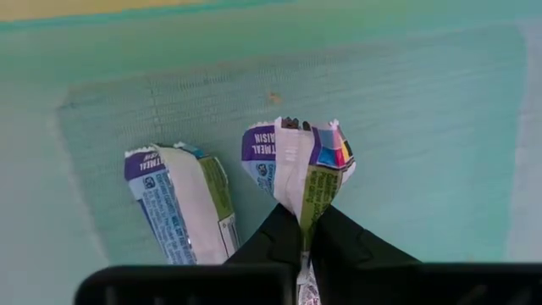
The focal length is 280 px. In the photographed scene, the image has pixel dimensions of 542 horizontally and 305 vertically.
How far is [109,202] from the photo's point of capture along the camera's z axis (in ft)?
0.411

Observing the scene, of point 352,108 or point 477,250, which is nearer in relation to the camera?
point 352,108

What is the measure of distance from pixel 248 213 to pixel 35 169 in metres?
0.095

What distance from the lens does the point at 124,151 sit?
12.1cm

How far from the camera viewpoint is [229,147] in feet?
0.423

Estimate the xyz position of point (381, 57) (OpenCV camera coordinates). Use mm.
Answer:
(52, -47, 132)

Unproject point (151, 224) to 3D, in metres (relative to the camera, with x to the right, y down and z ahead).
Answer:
(-0.049, 0.028, 0.110)

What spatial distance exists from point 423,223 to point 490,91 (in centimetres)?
8.2

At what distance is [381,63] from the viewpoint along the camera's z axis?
0.435 ft

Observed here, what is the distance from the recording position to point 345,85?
5.19 inches

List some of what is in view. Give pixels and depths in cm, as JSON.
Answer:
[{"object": "crinkled purple-and-white granola bar", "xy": [296, 165], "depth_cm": 8.0}, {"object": "teal tray", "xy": [440, 127], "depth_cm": 14.8}]

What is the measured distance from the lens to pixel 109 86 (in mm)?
113

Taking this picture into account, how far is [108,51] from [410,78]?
0.138 m

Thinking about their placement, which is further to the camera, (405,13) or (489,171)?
(489,171)

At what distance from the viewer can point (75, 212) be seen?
0.407ft

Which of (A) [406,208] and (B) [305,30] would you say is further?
(A) [406,208]

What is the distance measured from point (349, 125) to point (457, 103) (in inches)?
2.48

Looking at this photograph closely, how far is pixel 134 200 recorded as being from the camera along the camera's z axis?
0.127 meters
